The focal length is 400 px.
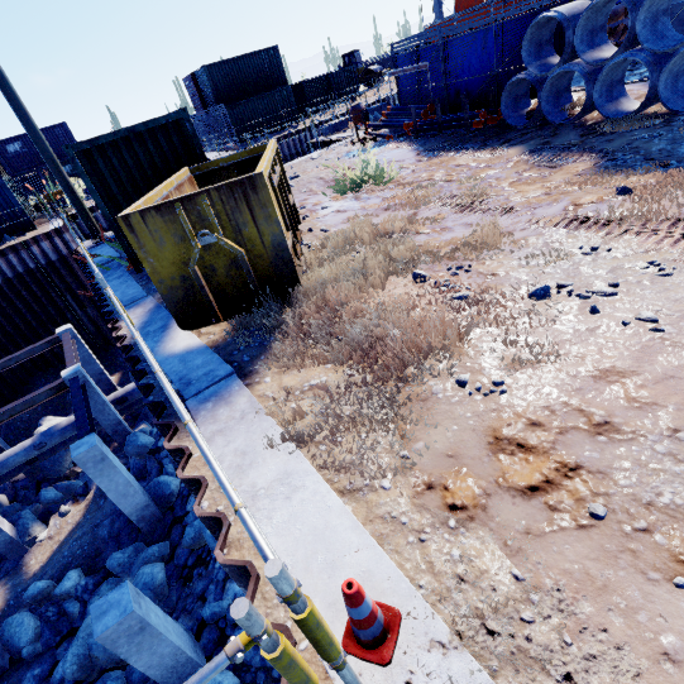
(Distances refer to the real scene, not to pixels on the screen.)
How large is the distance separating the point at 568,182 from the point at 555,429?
5.58 meters

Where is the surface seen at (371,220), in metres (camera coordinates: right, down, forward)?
(0.54, -2.21, 7.59)

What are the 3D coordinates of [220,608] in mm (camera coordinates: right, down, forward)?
(-2490, 5488, 7988)

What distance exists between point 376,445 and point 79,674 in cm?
1061

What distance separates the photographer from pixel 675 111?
27.2 feet

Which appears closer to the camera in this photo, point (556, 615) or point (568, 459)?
point (556, 615)

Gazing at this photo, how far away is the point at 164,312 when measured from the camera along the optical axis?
6644 millimetres

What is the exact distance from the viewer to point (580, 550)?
2.13m

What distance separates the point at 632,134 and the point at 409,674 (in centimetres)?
993

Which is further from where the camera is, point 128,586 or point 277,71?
point 277,71

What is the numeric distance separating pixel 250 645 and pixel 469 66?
15.8 meters

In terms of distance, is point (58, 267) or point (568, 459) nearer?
point (568, 459)

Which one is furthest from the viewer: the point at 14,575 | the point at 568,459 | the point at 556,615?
the point at 14,575

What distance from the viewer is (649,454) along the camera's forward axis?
2482mm

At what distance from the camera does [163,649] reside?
6.43 m

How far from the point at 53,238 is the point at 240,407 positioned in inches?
841

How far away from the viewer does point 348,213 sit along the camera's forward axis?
908cm

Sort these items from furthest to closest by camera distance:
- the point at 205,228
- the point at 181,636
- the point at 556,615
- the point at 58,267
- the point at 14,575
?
the point at 58,267 > the point at 14,575 > the point at 181,636 > the point at 205,228 > the point at 556,615

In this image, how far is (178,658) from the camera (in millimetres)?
6680

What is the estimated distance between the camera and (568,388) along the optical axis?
10.1ft

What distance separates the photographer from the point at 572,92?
36.9ft

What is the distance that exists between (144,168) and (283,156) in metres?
22.8

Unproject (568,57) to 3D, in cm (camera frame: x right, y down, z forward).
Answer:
(515, -643, 962)
